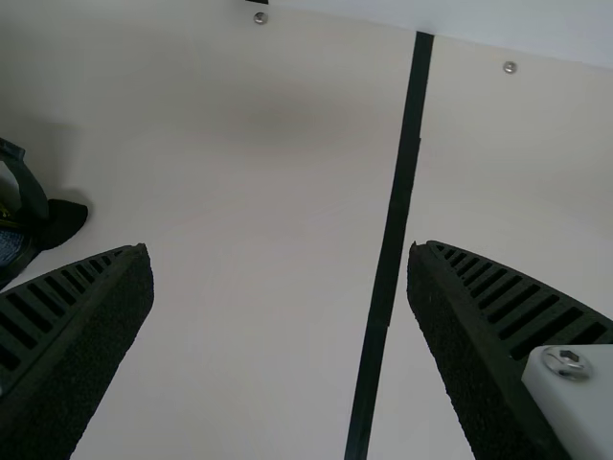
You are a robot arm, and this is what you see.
<question>what is distance of point (x=452, y=64) to the camera
Use centimeters. Format: JSON</question>
<answer>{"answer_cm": 37.2}</answer>
<question>Estimate how far from the lens point (x=536, y=304) is. Use centimeters. Format: JSON</question>
<answer>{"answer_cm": 7.9}</answer>
<question>Distance from point (x=588, y=188) to point (x=63, y=185), in centimeters? Format: JSON</question>
<answer>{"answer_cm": 49.0}</answer>
<question>Is point (x=588, y=188) less than 20 cm away from where the picture was taken? Format: JSON</question>
<answer>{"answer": false}</answer>
<question>If you measured from the camera, would point (x=9, y=236) or point (x=196, y=36) be closer? Format: JSON</question>
<answer>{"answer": "point (x=9, y=236)"}</answer>
<question>From the viewpoint of this shot, is point (x=63, y=185) under 73 cm away? Format: JSON</question>
<answer>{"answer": true}</answer>
